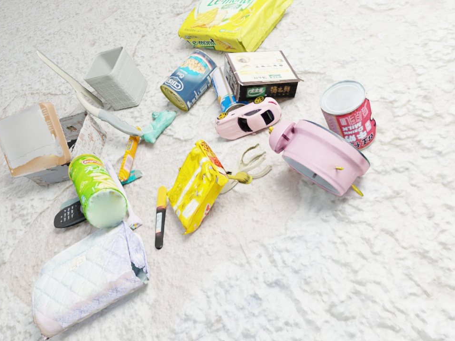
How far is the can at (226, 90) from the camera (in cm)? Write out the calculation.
Edge pixels: (214, 68), (243, 106)
Real span across the view ≈ 9.0 cm
Apparent span = √((243 - 214)² + (106 - 68)²) = 48 px
Focal length ≈ 430 px
Distance from the camera = focal length × real span / apparent span = 430 × 9.0 / 48 = 80.6 cm
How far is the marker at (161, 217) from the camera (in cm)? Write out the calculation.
Edge pixels: (163, 185), (158, 249)
Real span across the view ≈ 11.2 cm
Apparent span = √((163 - 158)² + (249 - 185)²) = 64 px
Distance from the camera = focal length × real span / apparent span = 430 × 11.2 / 64 = 75.2 cm
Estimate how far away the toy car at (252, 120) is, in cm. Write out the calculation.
Edge pixels: (216, 132), (279, 104)
Real span across the view ≈ 12.1 cm
Apparent span = √((279 - 216)² + (132 - 104)²) = 69 px
Distance from the camera = focal length × real span / apparent span = 430 × 12.1 / 69 = 75.4 cm
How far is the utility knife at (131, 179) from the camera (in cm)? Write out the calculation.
Edge pixels: (60, 209), (141, 171)
Real span across the view ≈ 18.4 cm
Apparent span = √((141 - 60)² + (209 - 171)²) = 89 px
Distance from the camera = focal length × real span / apparent span = 430 × 18.4 / 89 = 88.9 cm
